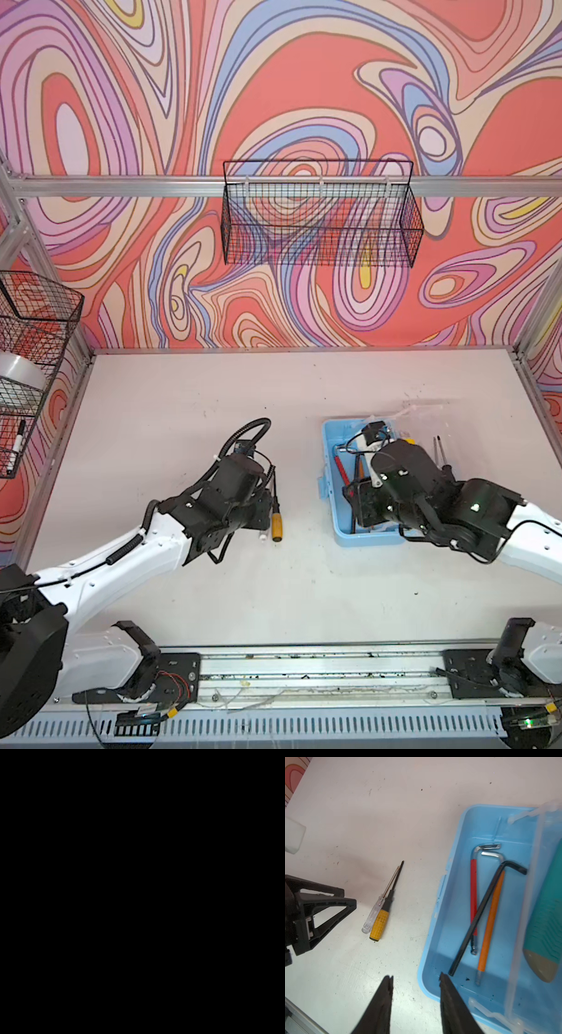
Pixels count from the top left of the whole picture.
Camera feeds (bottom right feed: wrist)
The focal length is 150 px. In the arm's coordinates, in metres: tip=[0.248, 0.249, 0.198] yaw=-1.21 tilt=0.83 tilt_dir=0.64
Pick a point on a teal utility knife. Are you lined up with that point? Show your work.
Teal utility knife: at (552, 905)
Where the gripper would land if lowered straight down: (442, 961)
Gap right in the image ≈ 0.129 m
Gap up in the image ≈ 0.060 m
Image right, in the arm's axes = (cos(yaw), sin(yaw)) = (cos(-1.21), sin(-1.21)) = (0.353, -0.936)
Image up, in the arm's axes = (-sin(yaw), cos(yaw)) = (0.936, 0.353)
Move = gap right × image right + gap up × image up = 0.129 × (0.353, -0.936) + 0.060 × (0.936, 0.353) = (0.102, -0.100) m
Goal = tip + move = (0.248, 0.249) + (0.102, -0.100) = (0.350, 0.149) m
Distance to move = √(0.102² + (-0.100)²) = 0.143 m
Lined up (within 0.02 m)? 0.143 ≥ 0.02, so no
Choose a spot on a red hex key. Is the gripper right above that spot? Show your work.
Red hex key: at (473, 891)
Where the gripper would land if lowered straight down: (442, 961)
Gap right in the image ≈ 0.060 m
Gap up in the image ≈ 0.108 m
Image right, in the arm's axes = (cos(yaw), sin(yaw)) = (cos(-1.21), sin(-1.21)) = (0.353, -0.936)
Image up, in the arm's axes = (-sin(yaw), cos(yaw)) = (0.936, 0.353)
Move = gap right × image right + gap up × image up = 0.060 × (0.353, -0.936) + 0.108 × (0.936, 0.353) = (0.122, -0.018) m
Goal = tip + move = (0.248, 0.249) + (0.122, -0.018) = (0.370, 0.231) m
Distance to move = √(0.122² + (-0.018)²) = 0.123 m
Lined up (within 0.02 m)? 0.123 ≥ 0.02, so no
